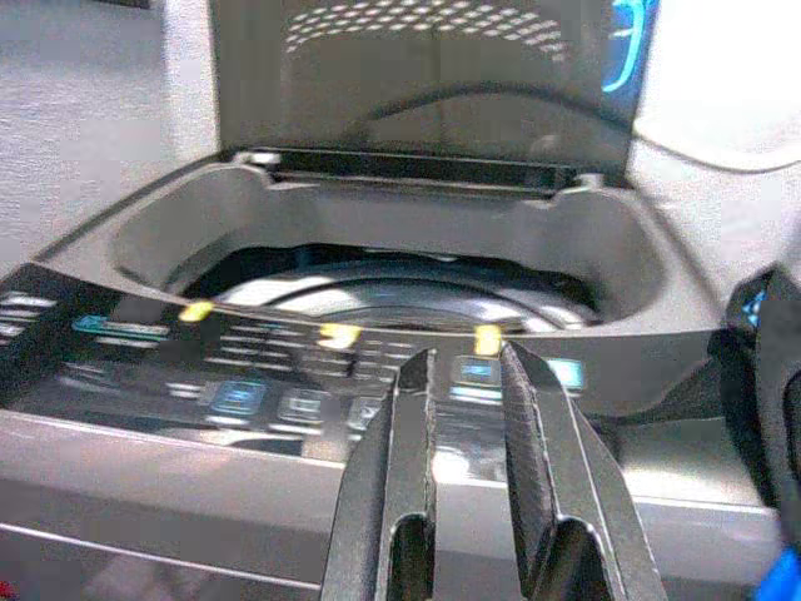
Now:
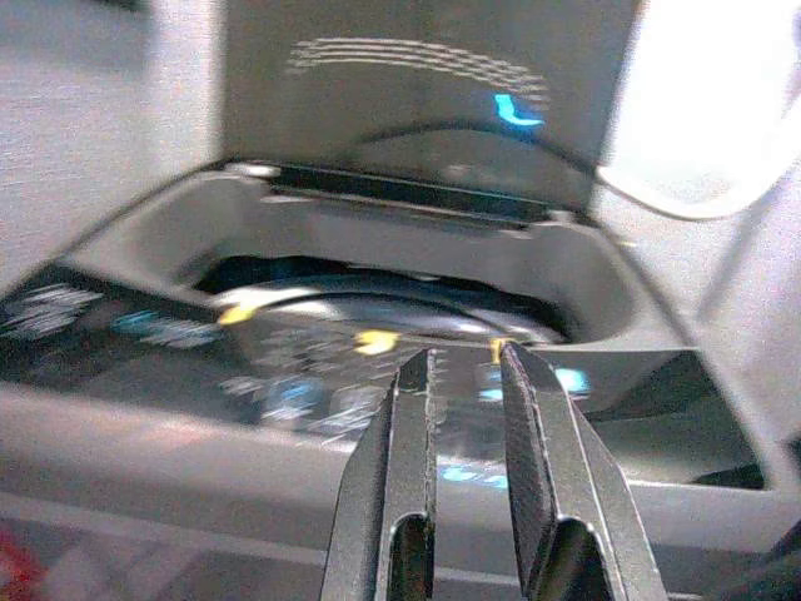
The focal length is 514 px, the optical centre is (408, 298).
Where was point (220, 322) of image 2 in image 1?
[179, 321]
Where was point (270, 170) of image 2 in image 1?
[275, 156]
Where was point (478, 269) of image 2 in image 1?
[502, 246]
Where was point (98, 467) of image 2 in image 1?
[35, 486]
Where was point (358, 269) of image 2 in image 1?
[376, 254]
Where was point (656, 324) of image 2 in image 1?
[689, 299]
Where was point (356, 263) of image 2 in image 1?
[371, 247]
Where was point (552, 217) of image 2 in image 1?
[582, 181]
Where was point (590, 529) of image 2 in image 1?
on the gripper
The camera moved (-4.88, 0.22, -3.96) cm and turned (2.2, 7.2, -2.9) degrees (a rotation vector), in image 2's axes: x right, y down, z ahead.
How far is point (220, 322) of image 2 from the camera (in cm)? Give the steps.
In image 1: (179, 321)
Lens distortion: small
Corrected for the turn = (179, 321) rotated by (-2.2, -7.2, 2.9) degrees = (94, 329)
Disparity in x = 94 - 220 = -126 px
Pixels from centre = 94 - 408 = -314 px
Depth = (focal length * move right - pixels from centre * move ahead) / disparity = (514 * (-4.88) - (-314) * (-3.96)) / (-126) = (-2508.32 - 1243.44) / (-126) = -3751.76 / (-126) = 29.8 cm
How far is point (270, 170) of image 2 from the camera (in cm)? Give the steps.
In image 1: (275, 156)
Lens distortion: small
Corrected for the turn = (275, 156) rotated by (-2.2, -7.2, 2.9) degrees = (212, 163)
Disparity in x = 212 - 270 = -58 px
Pixels from centre = 212 - 408 = -196 px
Depth = (focal length * move right - pixels from centre * move ahead) / disparity = (514 * (-4.88) - (-196) * (-3.96)) / (-58) = (-2508.32 - 776.16) / (-58) = -3284.48 / (-58) = 56.6 cm
